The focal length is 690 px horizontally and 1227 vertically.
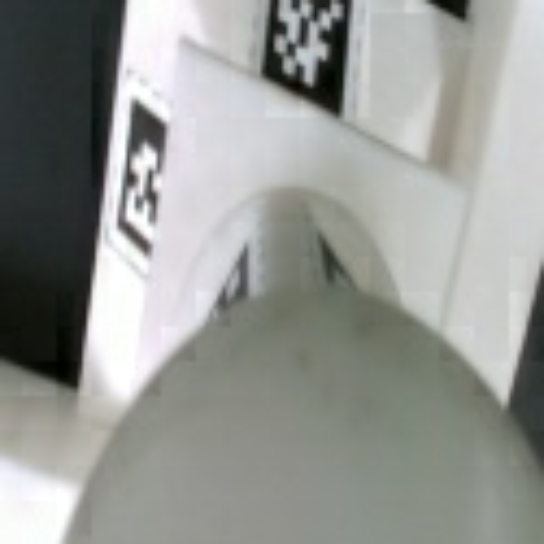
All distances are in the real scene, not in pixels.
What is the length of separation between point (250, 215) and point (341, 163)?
0.020 m

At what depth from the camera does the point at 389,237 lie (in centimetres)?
13.4

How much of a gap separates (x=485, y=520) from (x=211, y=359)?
0.027m

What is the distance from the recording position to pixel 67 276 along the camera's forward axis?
197mm

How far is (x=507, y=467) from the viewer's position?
6.2 cm

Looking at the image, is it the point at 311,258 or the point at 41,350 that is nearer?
the point at 311,258

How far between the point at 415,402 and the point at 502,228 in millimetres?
118

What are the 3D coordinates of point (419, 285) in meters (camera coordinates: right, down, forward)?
(0.030, 0.001, 0.136)

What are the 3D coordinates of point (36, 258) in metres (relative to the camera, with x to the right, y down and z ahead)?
(-0.065, -0.002, 0.196)

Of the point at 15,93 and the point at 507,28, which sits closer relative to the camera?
the point at 507,28

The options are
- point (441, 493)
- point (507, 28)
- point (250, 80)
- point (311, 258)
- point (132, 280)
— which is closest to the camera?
point (441, 493)

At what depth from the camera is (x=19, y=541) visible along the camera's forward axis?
17.8 centimetres

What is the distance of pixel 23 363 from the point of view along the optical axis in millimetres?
201

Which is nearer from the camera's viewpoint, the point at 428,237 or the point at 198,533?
the point at 198,533

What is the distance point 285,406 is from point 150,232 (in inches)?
4.84

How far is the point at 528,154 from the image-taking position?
0.168 m

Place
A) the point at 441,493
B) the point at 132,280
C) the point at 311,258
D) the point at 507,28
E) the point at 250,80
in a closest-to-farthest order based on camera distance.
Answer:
the point at 441,493 < the point at 311,258 < the point at 250,80 < the point at 507,28 < the point at 132,280

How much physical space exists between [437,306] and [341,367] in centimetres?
7.9

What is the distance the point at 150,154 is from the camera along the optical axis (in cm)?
17.8

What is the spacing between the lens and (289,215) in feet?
0.376

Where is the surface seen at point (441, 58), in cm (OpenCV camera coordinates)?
(4.5, -3.2, 18.0)

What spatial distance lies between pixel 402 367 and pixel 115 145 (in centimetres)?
13.6

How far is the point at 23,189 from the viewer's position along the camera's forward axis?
192 mm
